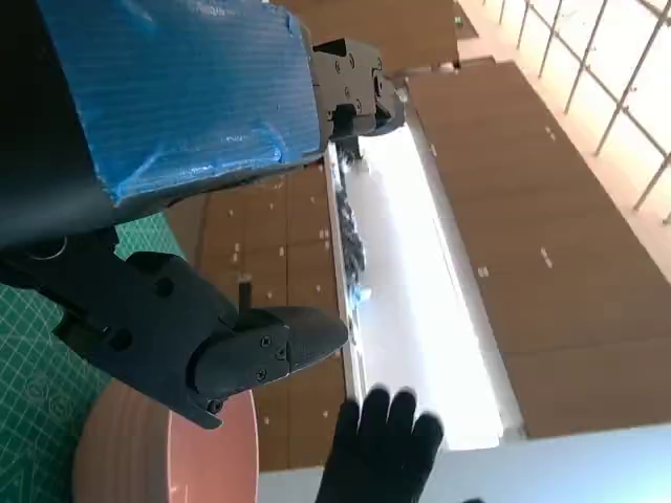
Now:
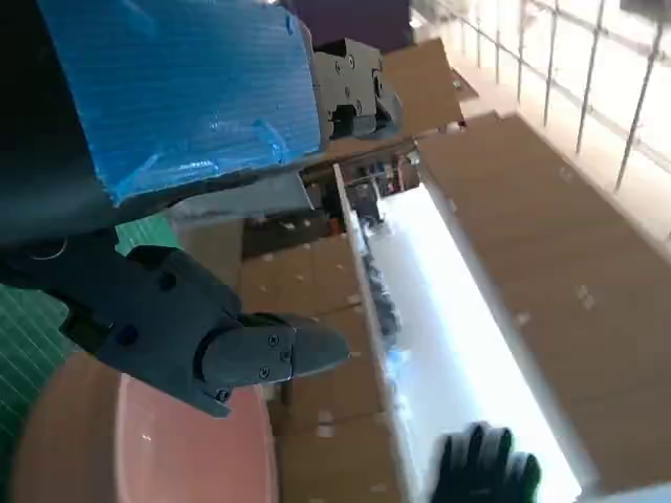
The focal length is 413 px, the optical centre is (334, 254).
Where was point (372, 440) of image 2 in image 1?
[325, 371]
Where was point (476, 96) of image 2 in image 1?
[475, 37]
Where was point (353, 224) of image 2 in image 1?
[331, 158]
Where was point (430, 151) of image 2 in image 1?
[419, 91]
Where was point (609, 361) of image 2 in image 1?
[555, 319]
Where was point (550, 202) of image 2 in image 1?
[530, 160]
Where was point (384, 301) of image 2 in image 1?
[352, 239]
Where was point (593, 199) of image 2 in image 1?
[572, 163]
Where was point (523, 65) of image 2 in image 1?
[530, 8]
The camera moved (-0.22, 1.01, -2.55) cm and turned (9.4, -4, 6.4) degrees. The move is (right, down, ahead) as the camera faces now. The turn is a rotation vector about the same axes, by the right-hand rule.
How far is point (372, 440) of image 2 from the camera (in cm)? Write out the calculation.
Match in image 1: (325, 371)
Lens distortion: small
Without the rotation = (325, 371) rotated by (-9.4, 4, -6.4) degrees = (372, 447)
Disparity in y = 447 - 440 = 7 px, too small to triangulate
Depth by eye ≈ 175.1 cm
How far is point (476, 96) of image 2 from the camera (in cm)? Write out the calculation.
Match in image 1: (475, 37)
Lens distortion: small
Without the rotation = (475, 37) rotated by (-9.4, 4, -6.4) degrees = (476, 98)
Disparity in y = 98 - 96 = 2 px, too small to triangulate
Depth by eye ≈ 396.5 cm
